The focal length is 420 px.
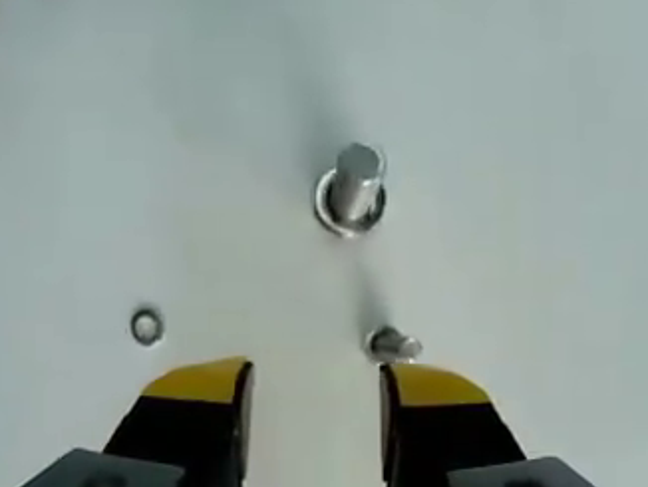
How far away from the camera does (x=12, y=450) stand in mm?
183

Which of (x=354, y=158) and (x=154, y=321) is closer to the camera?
(x=354, y=158)

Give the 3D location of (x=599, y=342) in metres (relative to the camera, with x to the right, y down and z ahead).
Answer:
(0.169, 0.067, 0.217)

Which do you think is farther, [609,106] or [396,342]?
[609,106]

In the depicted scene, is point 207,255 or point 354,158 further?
point 207,255

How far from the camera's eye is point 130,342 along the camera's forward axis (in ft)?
0.669

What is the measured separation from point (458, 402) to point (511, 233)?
0.544 ft

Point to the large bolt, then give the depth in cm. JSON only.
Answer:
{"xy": [356, 183], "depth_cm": 16.1}

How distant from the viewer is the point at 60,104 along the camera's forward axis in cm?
23.0

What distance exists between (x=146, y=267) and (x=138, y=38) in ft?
0.517

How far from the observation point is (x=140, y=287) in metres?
0.210

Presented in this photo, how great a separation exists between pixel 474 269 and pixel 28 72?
327 millimetres

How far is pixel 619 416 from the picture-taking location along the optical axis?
20.8 cm

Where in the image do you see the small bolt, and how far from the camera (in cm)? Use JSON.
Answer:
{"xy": [396, 344], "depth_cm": 16.4}

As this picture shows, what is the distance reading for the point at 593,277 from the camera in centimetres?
22.5

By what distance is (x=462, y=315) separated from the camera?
217 millimetres

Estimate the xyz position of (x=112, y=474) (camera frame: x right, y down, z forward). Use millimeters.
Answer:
(-36, 43, 61)

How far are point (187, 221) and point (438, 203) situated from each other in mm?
138

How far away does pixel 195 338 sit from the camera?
0.207 meters
